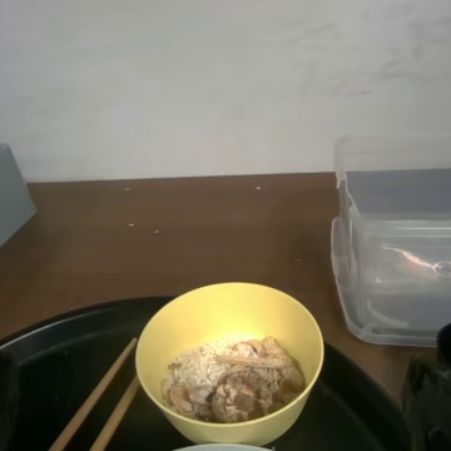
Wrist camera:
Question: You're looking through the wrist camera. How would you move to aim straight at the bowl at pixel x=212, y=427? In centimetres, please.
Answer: In the wrist camera view, aligning the jaws with the bowl at pixel x=212, y=427 takes a move of 0.2 centimeters right and 12.4 centimeters down.

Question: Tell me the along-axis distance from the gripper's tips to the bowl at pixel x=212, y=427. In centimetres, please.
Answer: Depth-wise, along the approach, the bowl at pixel x=212, y=427 lies in front of the fingers by 8.5 centimeters.

